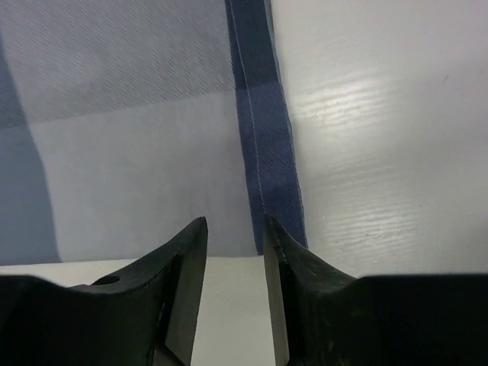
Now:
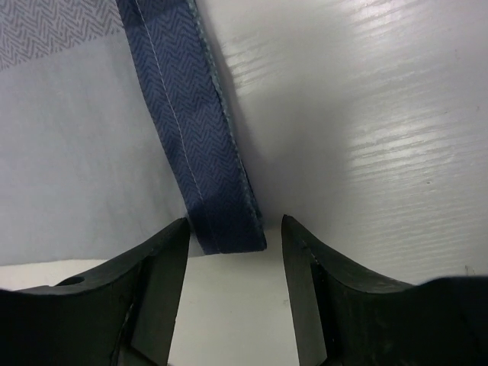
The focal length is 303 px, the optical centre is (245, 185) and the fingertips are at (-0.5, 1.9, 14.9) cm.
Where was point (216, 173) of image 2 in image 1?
[279, 184]
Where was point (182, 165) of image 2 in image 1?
[254, 182]
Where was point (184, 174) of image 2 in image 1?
[254, 189]
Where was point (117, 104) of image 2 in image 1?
[219, 134]
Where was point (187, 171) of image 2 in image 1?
[257, 186]
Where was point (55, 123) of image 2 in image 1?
[166, 143]
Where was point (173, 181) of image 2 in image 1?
[245, 191]
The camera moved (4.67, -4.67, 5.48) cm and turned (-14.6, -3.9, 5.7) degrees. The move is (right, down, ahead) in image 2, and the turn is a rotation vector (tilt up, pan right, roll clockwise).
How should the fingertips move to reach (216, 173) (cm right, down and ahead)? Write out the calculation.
Same point in image 1: (279, 184)
Lens distortion: small
Without the rotation = (279, 184) rotated by (14.6, 3.9, -5.7) degrees = (298, 100)
Parallax in x = 298 - 216 = 82 px
Pixels from centre = 298 - 245 = 53 px
Depth = (focal length × move right - pixels from centre × move ahead) / parallax = (303 × 4.67 - 53 × 5.48) / 82 = (1415.01 - 290.44) / 82 = 1124.57 / 82 = 13.7 cm
Right of the camera = (x - centre x) × depth / focal length = (216 - 245) × 13.7 / 303 = -1.3 cm
Down from the camera = (y - centre y) × depth / focal length = (173 - 185) × 13.7 / 303 = -0.5 cm
Offset = (right, down, depth) - fingertips = (-1.3, -0.5, 13.7) - (-0.5, 1.9, 14.9) = (-0.8, -2.4, -1.2) cm
If I closed now, would that point be between the fingertips? no
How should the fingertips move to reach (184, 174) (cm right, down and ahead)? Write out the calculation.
Same point in image 1: (254, 189)
Lens distortion: small
Without the rotation = (254, 189) rotated by (14.6, 3.9, -5.7) degrees = (272, 108)
Parallax in x = 272 - 184 = 88 px
Pixels from centre = 272 - 245 = 27 px
Depth = (focal length × move right - pixels from centre × move ahead) / parallax = (303 × 4.67 - 27 × 5.48) / 88 = (1415.01 - 147.96) / 88 = 1267.05 / 88 = 14.4 cm
Right of the camera = (x - centre x) × depth / focal length = (184 - 245) × 14.4 / 303 = -2.9 cm
Down from the camera = (y - centre y) × depth / focal length = (174 - 185) × 14.4 / 303 = -0.5 cm
Offset = (right, down, depth) - fingertips = (-2.9, -0.5, 14.4) - (-0.5, 1.9, 14.9) = (-2.4, -2.4, -0.5) cm
If I closed now, would that point be between the fingertips? no
